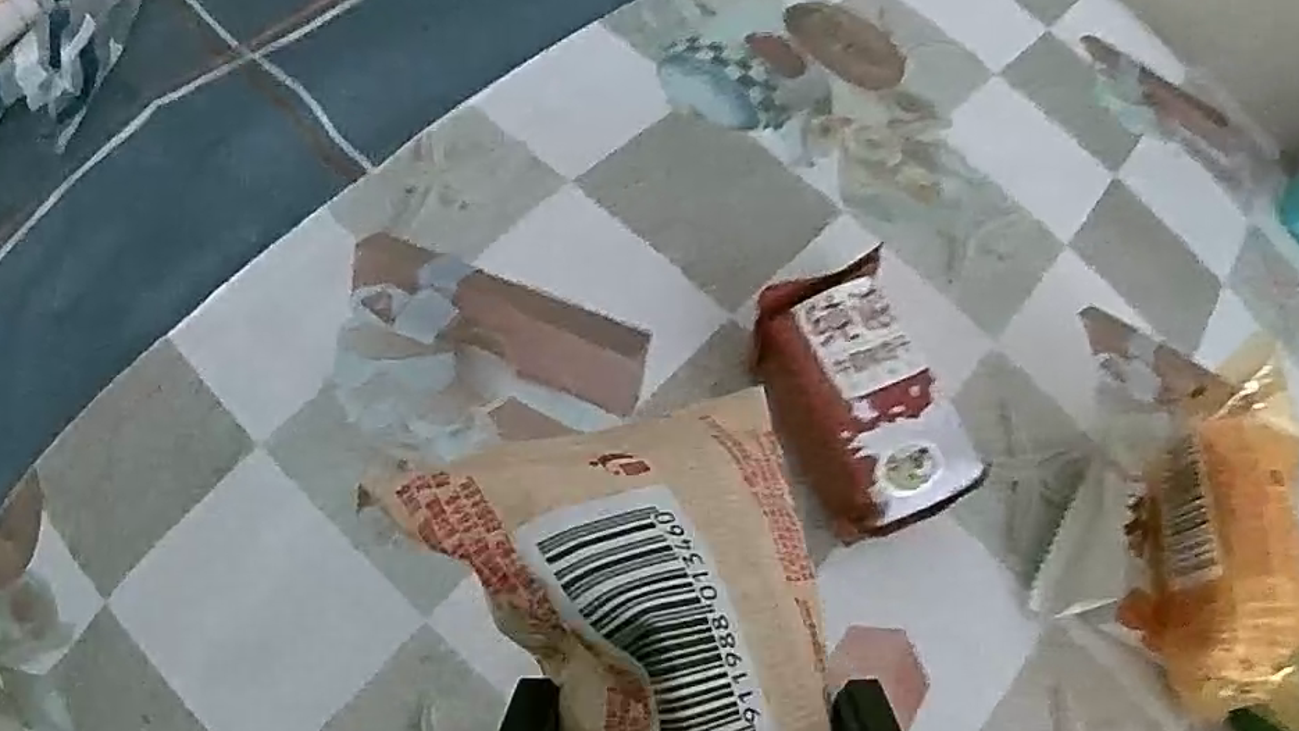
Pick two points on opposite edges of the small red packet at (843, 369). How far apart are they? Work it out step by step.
Actual size ≈ 7.2 cm
Opposite edges: (798, 279), (918, 519)
Size in the image = √((918 - 798)² + (519 - 279)²) = 268 px
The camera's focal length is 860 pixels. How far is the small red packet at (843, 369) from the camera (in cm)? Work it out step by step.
Depth = focal length × actual size / size in the image = 860 × 7.2 / 268 = 23.1 cm
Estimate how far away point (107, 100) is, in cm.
23.1
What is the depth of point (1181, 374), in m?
0.285
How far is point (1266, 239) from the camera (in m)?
0.329
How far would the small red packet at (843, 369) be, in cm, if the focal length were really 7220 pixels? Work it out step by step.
Depth = focal length × actual size / size in the image = 7220 × 7.2 / 268 = 194.0 cm
